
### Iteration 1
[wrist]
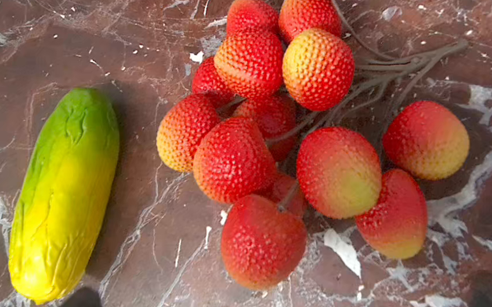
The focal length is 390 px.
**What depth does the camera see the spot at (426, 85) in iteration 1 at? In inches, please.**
8.6 inches


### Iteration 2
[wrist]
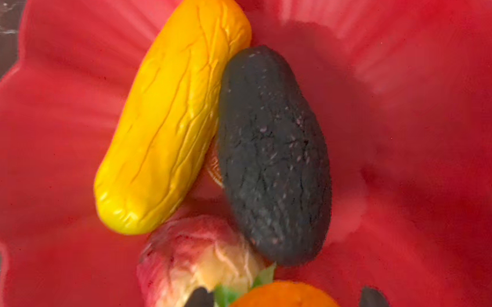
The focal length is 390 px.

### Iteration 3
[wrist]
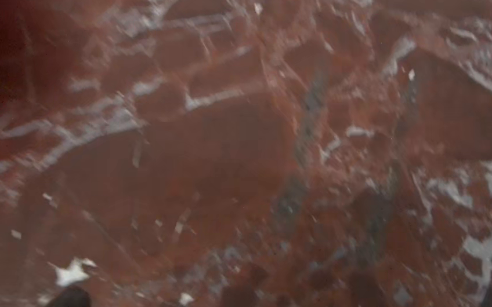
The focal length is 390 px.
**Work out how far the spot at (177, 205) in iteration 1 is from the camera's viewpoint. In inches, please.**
10.6 inches

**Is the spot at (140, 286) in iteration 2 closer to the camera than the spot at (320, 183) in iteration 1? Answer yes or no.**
No

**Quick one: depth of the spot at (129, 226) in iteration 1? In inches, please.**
11.1 inches

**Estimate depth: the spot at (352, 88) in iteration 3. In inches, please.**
8.5 inches

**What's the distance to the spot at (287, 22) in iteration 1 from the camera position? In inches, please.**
8.3 inches

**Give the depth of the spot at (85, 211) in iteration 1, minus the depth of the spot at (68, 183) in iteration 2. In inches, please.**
1.7 inches

